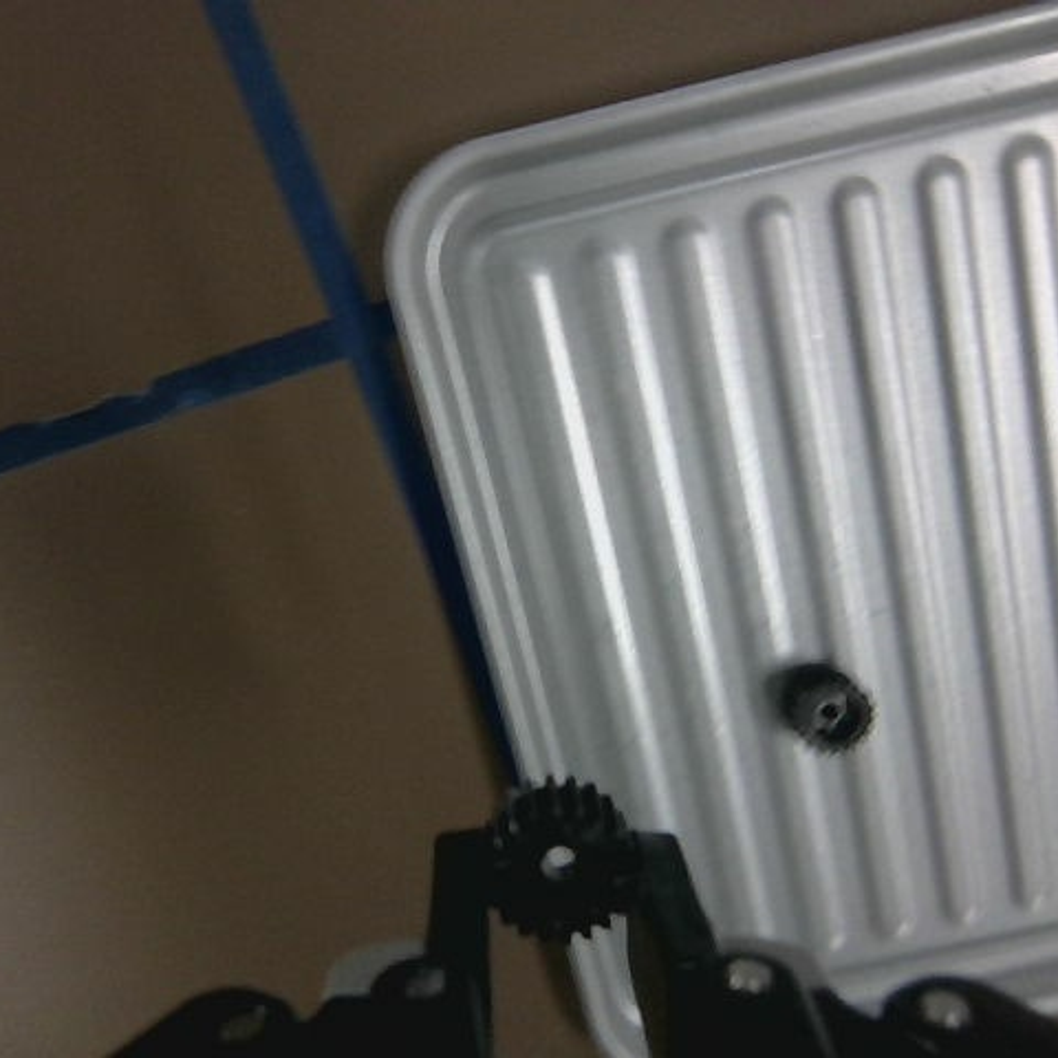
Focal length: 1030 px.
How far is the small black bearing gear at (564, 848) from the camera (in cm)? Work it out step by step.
Physical size ~ 2.4 cm
Edge pixels: (562, 783), (567, 939)
Size in the image = sqrt((567 - 562)**2 + (939 - 783)**2) = 156 px
Distance from the camera = focal length * physical size / size in the image = 1030 * 2.4 / 156 = 15.8 cm
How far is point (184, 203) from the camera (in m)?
0.232
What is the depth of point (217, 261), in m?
0.235
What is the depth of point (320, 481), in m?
0.247
